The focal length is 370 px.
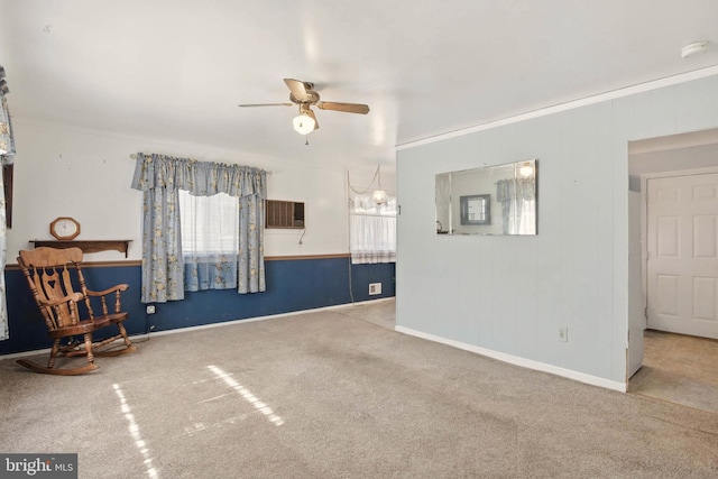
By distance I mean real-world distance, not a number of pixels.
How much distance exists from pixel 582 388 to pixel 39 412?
3.77 metres

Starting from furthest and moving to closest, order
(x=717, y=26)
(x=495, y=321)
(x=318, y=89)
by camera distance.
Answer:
(x=495, y=321) > (x=318, y=89) > (x=717, y=26)

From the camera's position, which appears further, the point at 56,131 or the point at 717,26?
the point at 56,131

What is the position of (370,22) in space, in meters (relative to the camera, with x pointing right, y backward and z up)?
(0.06, -1.95, 1.15)

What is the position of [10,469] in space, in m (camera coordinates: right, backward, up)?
(-1.73, -1.82, -1.14)

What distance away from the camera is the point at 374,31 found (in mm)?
2037

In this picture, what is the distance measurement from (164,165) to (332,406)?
11.1ft

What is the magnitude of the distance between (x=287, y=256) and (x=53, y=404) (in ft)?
10.6

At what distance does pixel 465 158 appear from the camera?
3.77 meters

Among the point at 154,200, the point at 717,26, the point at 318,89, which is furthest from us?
the point at 154,200

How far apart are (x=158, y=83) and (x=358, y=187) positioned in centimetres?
380

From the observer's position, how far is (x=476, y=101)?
120 inches

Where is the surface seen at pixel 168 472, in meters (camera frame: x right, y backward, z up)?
(-0.92, -1.78, -1.13)

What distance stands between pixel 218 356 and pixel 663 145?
5241 mm

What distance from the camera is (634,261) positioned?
292cm

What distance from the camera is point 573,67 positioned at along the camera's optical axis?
243 centimetres

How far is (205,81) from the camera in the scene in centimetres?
268

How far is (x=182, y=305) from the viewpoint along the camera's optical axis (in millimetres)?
4496

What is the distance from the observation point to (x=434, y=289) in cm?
407

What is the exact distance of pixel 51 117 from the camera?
3510mm

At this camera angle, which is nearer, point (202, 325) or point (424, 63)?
point (424, 63)

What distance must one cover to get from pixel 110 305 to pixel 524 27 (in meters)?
4.61

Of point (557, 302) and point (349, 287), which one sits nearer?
point (557, 302)
